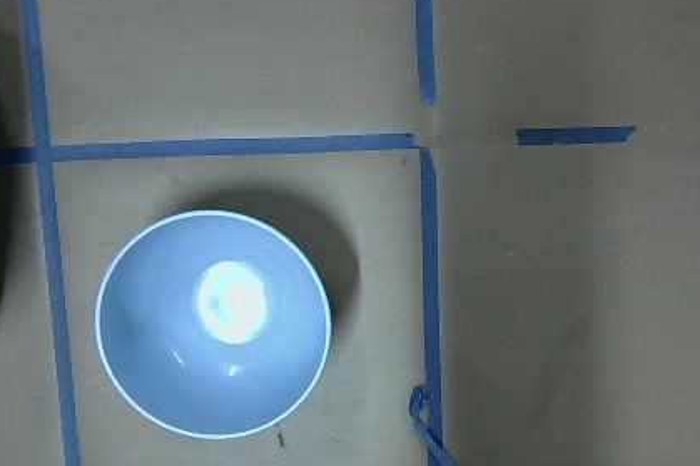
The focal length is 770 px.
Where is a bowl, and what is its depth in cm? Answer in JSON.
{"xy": [211, 311], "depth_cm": 49.2}
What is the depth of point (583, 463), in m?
0.51
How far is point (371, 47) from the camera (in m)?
0.47
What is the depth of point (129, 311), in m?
0.46
